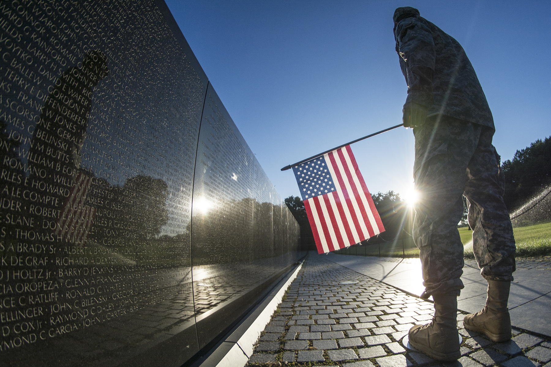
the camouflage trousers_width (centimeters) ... 42
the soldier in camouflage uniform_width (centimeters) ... 43
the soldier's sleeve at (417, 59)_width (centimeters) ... 17
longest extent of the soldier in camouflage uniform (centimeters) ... 169
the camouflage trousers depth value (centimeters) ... 140
